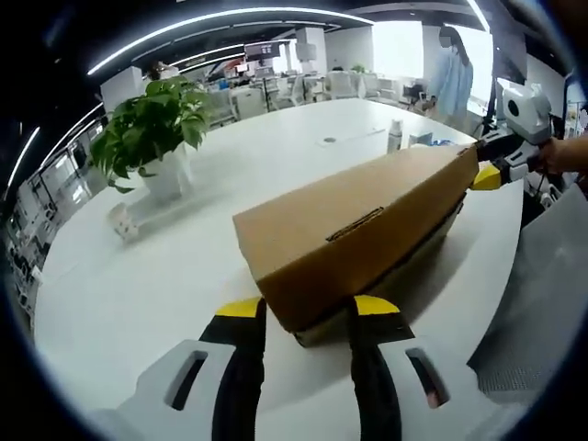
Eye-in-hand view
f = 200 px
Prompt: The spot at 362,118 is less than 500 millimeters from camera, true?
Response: no

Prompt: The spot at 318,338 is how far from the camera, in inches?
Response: roughly 7.5 inches

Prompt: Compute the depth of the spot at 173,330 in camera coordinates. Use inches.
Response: roughly 7.6 inches

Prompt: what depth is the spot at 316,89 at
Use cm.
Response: roughly 353.7 centimeters

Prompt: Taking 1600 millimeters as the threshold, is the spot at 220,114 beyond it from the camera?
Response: yes

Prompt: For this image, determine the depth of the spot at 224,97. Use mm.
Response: roughly 2446 millimeters

